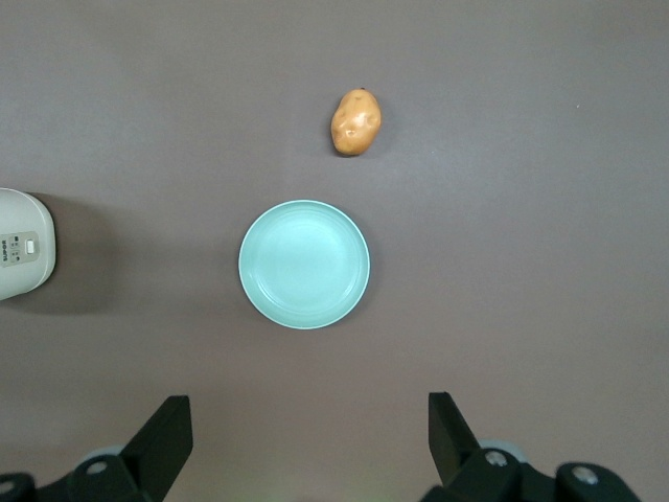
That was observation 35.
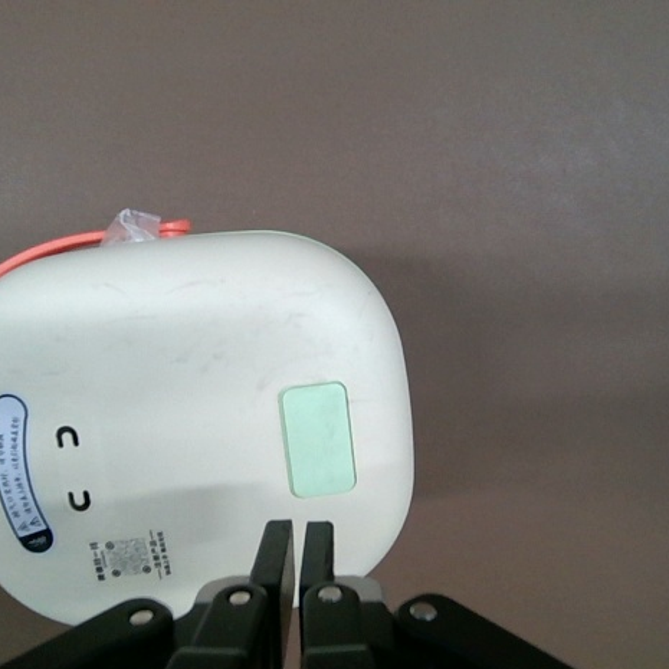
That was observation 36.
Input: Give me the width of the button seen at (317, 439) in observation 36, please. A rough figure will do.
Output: Approximately 0.03 m.
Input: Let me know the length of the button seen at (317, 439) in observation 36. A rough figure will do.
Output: Looks like 0.04 m.
